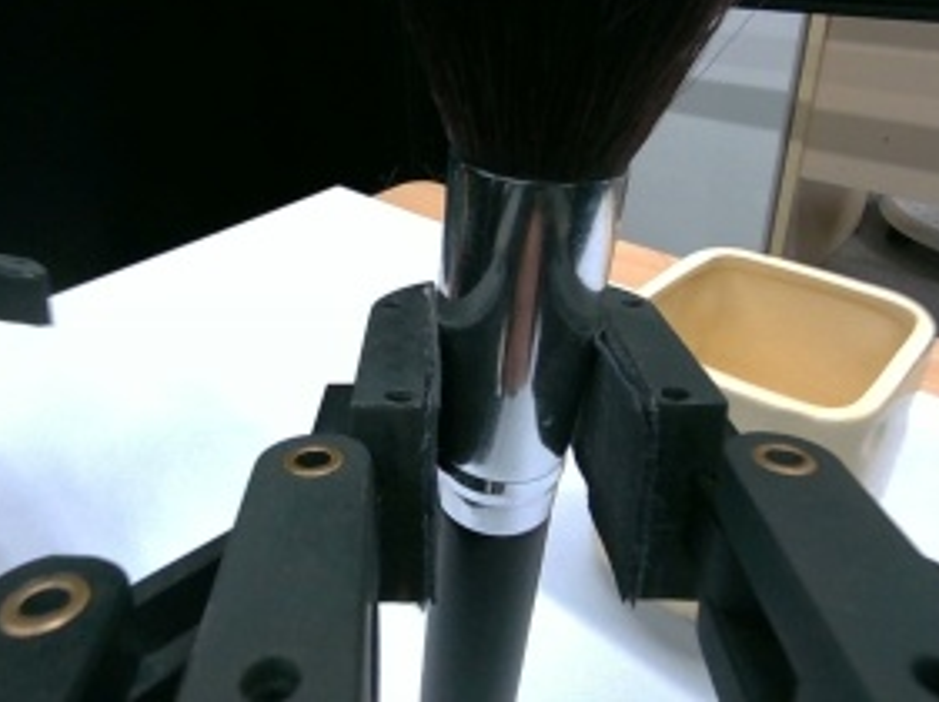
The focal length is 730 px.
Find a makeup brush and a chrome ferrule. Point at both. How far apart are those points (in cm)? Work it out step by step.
Makeup brush: pixel (563, 108), depth: about 7.0 cm
Chrome ferrule: pixel (529, 228), depth: about 7.9 cm
Offset in the image plane: about 1.1 cm
Depth offset = 7.9 - 7.0 = 0.9 cm
Distance = sqrt(offset in the image plane^2 + depth offset^2) = sqrt(1.1^2 + 0.9^2) = 1.4 cm
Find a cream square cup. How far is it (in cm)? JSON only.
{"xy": [810, 342], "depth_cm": 25.9}
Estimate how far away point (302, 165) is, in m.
1.614
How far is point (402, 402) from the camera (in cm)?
7.6
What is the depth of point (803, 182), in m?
1.442
